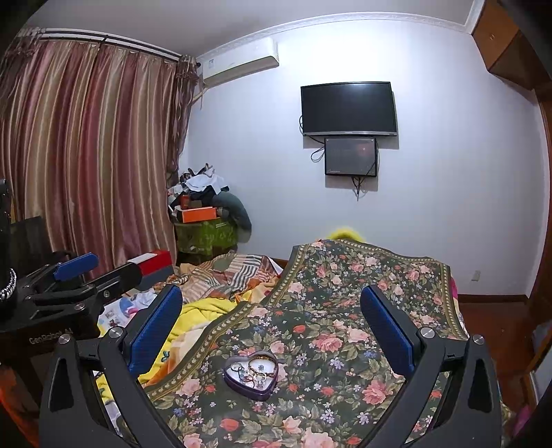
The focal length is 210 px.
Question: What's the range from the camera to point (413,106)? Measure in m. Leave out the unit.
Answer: 1.126

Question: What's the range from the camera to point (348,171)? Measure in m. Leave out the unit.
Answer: 1.424

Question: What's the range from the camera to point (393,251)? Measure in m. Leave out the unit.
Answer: 1.443

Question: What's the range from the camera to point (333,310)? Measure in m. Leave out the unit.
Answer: 0.536

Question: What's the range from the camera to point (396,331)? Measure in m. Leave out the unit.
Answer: 0.073

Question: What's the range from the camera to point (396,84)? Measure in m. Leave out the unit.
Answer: 1.135

